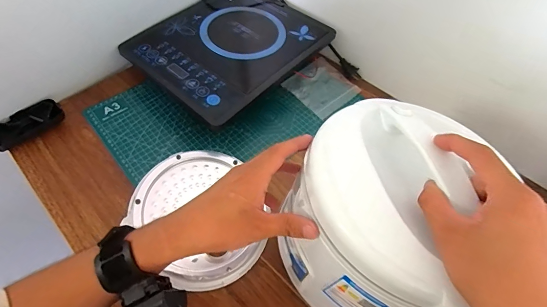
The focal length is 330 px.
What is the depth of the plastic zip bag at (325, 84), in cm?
67.0
